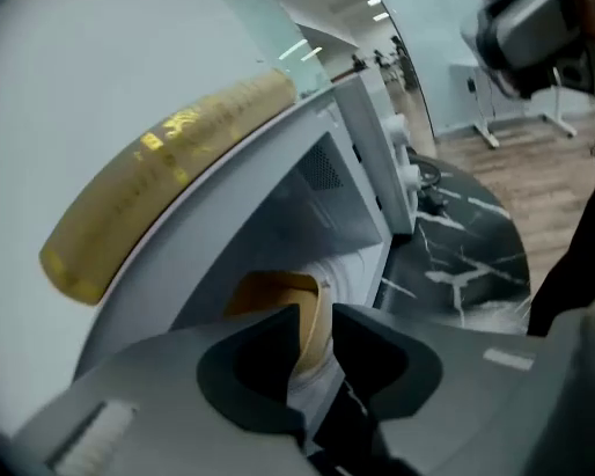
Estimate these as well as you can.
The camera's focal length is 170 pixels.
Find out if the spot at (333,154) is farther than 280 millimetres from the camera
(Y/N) N
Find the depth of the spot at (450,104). From the viewpoint of this photo, the spot at (450,104) is 1088 millimetres away.
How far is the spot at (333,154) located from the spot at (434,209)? The estimated distance from the spot at (434,209) to the spot at (333,154) is 230 millimetres.
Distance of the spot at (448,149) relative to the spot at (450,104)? The real-world distance between the spot at (450,104) and the spot at (448,149) is approximately 546 millimetres.
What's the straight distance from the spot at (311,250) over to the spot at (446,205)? Measured point to point, the spot at (311,250) and the spot at (446,205) are 265 millimetres apart.
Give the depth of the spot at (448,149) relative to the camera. The spot at (448,149) sits 1209 millimetres from the camera.
